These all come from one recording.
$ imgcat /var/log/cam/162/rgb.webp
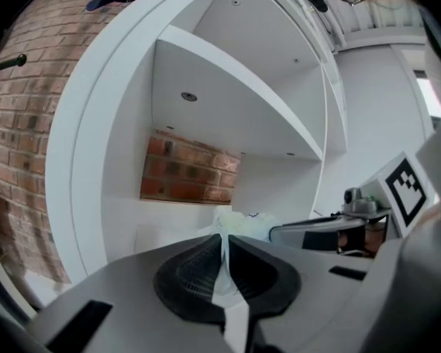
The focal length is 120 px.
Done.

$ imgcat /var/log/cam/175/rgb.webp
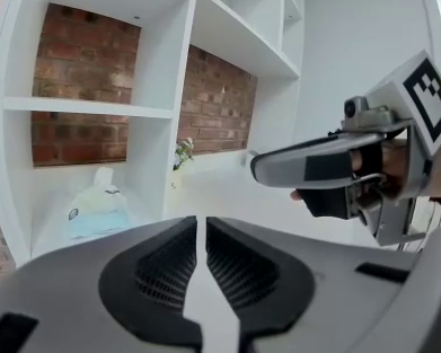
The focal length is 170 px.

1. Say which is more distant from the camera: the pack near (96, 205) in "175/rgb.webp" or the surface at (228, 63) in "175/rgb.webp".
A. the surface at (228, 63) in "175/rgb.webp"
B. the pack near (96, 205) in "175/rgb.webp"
A
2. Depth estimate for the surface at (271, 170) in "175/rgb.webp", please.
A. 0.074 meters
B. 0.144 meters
B
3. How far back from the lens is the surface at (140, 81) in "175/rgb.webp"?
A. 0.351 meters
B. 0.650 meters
A
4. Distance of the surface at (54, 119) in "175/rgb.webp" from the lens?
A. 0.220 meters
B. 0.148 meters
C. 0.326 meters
C
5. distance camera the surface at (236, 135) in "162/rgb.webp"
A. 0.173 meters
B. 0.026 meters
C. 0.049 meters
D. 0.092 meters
A
